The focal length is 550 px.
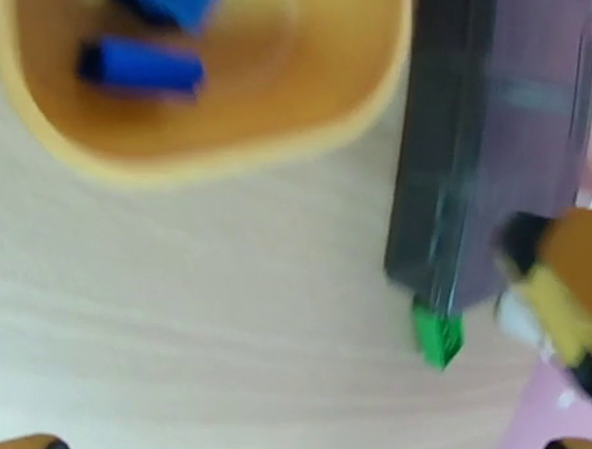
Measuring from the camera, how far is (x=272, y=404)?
319 mm

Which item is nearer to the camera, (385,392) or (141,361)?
(141,361)

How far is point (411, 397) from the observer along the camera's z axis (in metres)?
0.432

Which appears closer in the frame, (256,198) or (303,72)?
(303,72)

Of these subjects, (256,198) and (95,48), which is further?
(256,198)

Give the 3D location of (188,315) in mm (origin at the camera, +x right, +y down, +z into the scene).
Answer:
(-52, 44, 261)

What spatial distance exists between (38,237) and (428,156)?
22.0cm

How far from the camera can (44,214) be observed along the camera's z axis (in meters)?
0.201

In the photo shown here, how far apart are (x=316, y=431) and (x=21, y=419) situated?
0.681ft

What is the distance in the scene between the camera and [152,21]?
0.197m

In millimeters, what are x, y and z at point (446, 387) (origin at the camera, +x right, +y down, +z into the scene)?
(138, 150, 473)

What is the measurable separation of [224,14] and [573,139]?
0.295 meters

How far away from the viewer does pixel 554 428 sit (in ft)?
2.203

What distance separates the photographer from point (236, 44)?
0.766ft

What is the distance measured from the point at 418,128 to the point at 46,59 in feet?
0.720

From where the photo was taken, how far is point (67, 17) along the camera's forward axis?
18.1 cm

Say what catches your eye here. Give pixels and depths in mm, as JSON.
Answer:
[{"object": "desk", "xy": [104, 320], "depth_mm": 231}, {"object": "green lego", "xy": [437, 335], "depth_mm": 387}, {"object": "grey tray", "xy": [500, 60], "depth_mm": 283}]

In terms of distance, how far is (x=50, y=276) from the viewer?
20.8 cm
